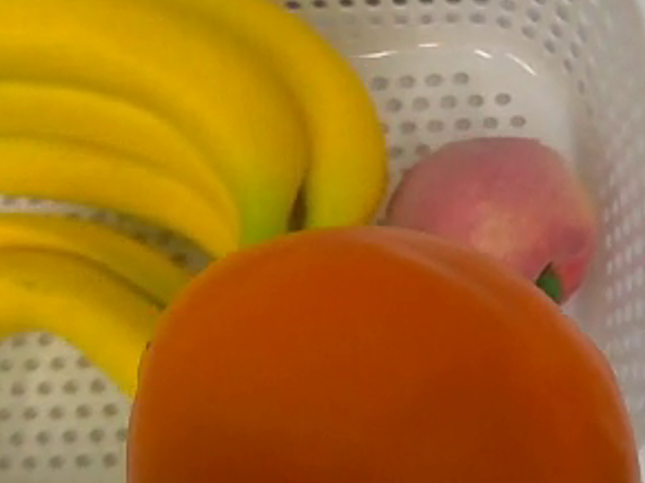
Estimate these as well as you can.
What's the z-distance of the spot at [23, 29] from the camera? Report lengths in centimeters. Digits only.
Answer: 30.6
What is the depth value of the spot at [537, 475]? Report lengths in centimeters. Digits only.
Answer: 8.6
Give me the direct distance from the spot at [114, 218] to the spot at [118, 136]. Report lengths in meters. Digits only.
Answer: 0.062
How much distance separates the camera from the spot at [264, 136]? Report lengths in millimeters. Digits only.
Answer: 303
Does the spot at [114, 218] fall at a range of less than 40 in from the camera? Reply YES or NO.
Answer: YES
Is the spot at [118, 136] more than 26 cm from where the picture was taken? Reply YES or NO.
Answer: YES
